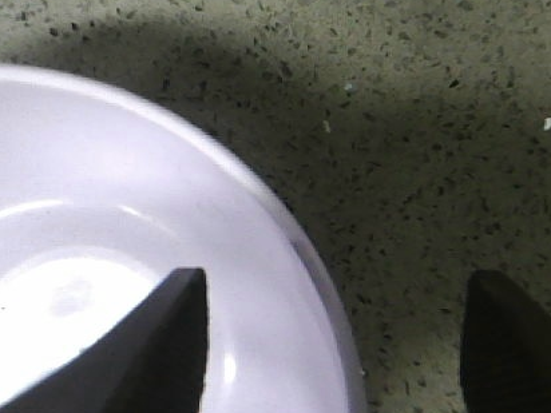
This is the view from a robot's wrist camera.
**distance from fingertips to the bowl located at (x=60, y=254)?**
Around 81 mm.

